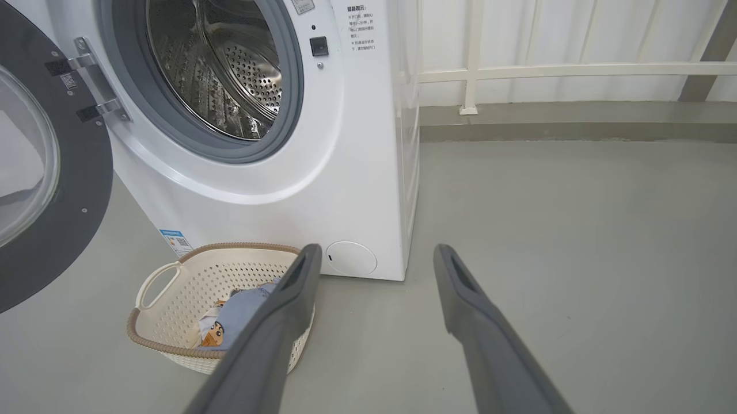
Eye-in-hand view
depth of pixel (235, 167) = 0.51 m
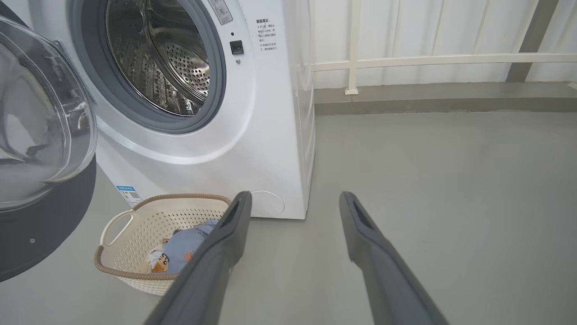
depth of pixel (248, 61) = 0.39 m
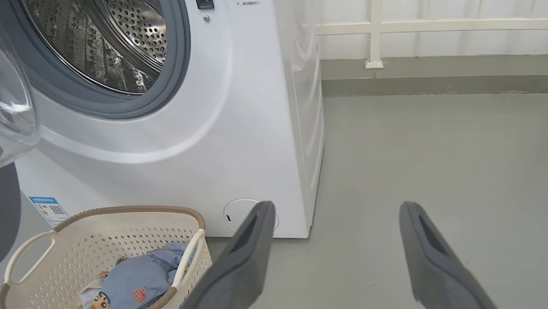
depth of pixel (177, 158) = 0.56 m
